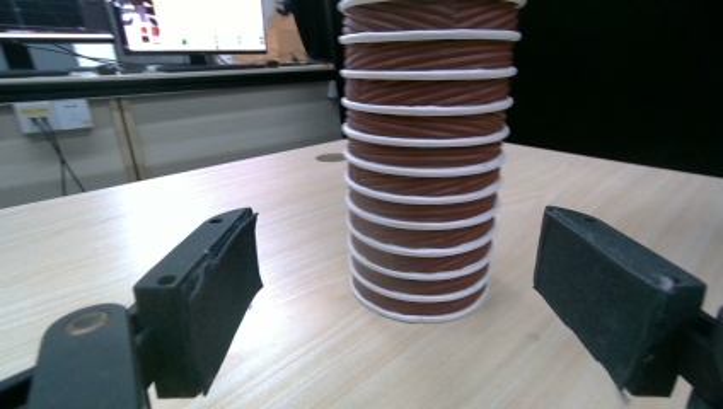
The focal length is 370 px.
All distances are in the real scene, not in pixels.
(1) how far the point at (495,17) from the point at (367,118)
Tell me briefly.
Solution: Approximately 6.9 cm.
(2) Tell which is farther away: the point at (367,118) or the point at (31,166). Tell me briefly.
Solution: The point at (31,166) is the farther one.
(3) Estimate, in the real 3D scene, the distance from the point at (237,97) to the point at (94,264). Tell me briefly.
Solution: They're about 132.9 cm apart.
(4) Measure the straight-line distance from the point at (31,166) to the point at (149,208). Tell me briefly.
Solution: approx 109.4 cm
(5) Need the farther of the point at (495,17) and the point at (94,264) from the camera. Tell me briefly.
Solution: The point at (94,264) is more distant.
